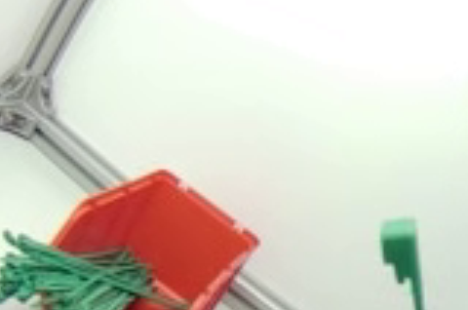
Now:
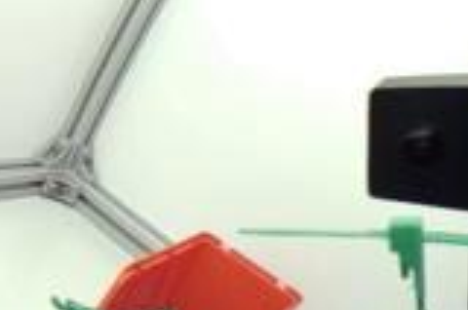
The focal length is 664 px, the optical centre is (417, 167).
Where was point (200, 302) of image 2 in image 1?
[154, 242]
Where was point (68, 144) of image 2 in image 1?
[27, 76]
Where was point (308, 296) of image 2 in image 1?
[265, 242]
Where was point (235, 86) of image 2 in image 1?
[201, 22]
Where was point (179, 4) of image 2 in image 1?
out of view
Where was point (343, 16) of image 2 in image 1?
out of view
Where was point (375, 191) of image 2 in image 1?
moved
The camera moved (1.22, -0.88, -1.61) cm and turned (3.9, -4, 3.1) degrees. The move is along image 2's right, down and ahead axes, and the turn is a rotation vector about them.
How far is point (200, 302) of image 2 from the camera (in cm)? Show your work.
Same point in image 1: (154, 242)
Lens distortion: too large to triangulate
Estimated depth ≈ 74.7 cm
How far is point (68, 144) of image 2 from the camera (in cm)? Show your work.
Same point in image 1: (27, 76)
Lens distortion: too large to triangulate
Estimated depth ≈ 84.9 cm
